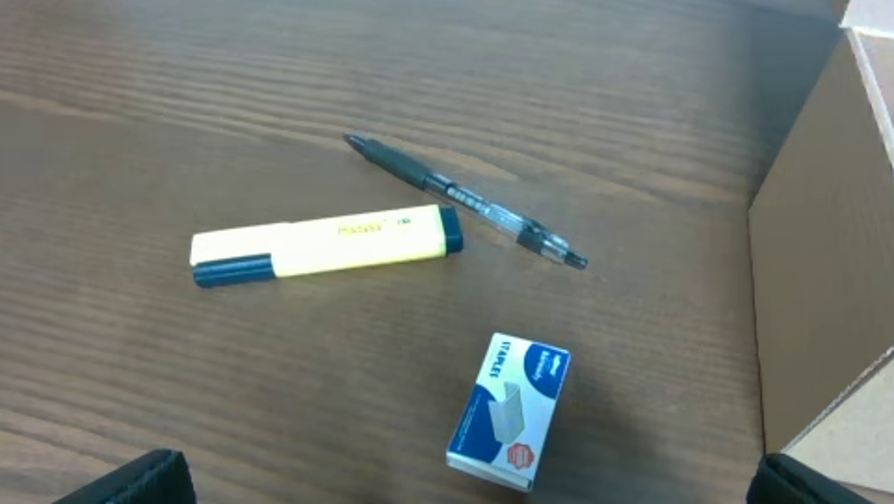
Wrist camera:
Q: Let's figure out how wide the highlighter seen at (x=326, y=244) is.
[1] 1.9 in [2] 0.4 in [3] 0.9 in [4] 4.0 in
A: 3
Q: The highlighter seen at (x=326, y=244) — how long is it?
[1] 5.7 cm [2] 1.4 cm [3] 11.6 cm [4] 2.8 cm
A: 3
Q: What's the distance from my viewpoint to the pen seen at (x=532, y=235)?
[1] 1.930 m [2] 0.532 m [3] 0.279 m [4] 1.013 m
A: 3
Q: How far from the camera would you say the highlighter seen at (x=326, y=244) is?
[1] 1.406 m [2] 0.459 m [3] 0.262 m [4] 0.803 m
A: 3
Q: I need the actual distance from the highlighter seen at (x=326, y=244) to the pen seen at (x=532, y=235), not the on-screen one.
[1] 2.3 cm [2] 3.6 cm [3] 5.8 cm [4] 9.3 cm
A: 4
